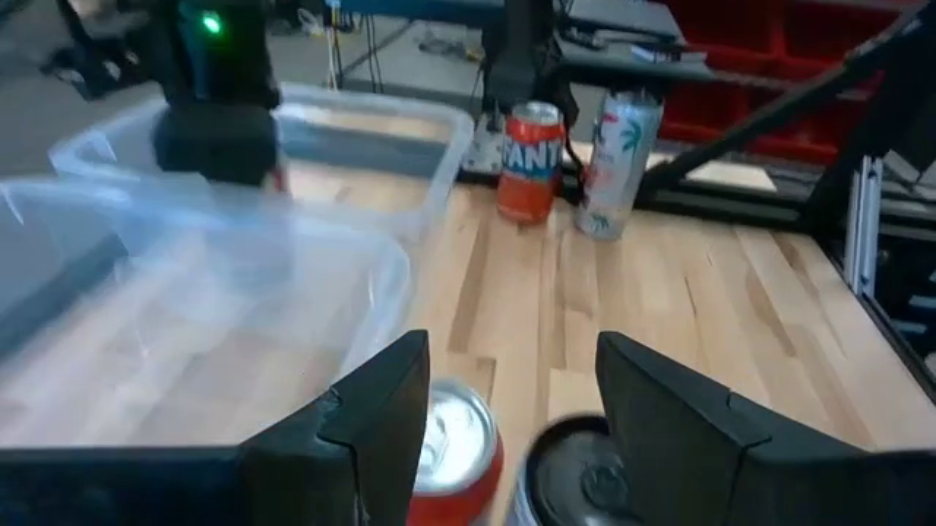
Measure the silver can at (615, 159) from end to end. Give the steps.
Real span ~ 15.8 cm
Endpoints: (590, 236), (638, 92)
Span in pixels = sqrt((638 - 590)**2 + (236 - 92)**2) = 152 px
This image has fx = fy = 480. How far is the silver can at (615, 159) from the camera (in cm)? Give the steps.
Distance from the camera = focal length * real span / span in pixels = 480 * 15.8 / 152 = 49.9 cm
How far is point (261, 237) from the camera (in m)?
0.27
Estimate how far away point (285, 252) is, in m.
0.27
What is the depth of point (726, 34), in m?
2.14
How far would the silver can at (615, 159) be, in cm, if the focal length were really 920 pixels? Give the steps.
Distance from the camera = focal length * real span / span in pixels = 920 * 15.8 / 152 = 95.6 cm
